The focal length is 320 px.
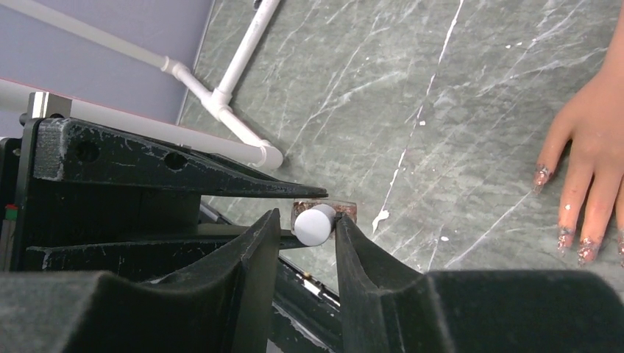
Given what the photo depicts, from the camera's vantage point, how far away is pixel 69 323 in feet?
0.10

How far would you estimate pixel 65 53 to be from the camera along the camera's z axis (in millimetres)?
549

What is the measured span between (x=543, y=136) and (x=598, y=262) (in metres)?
0.13

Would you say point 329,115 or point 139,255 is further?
point 329,115

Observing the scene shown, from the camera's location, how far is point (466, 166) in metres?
0.36

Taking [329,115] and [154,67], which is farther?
[154,67]

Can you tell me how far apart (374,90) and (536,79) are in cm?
18.6

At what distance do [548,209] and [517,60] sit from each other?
0.16 m

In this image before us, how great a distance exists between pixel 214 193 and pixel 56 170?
59 millimetres

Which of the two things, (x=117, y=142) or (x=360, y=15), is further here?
(x=360, y=15)

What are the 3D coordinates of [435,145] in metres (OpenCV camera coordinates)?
(0.143, -0.036, 0.387)

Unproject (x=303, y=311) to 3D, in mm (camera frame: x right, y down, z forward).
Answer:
(-21, 201, 470)

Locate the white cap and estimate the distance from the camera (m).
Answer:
[314, 225], 0.135 m

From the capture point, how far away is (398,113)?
16.44 inches

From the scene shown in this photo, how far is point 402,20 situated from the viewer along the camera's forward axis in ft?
1.40

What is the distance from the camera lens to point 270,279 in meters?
0.11

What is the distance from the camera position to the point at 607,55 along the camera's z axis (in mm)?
285

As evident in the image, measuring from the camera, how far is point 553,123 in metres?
0.31
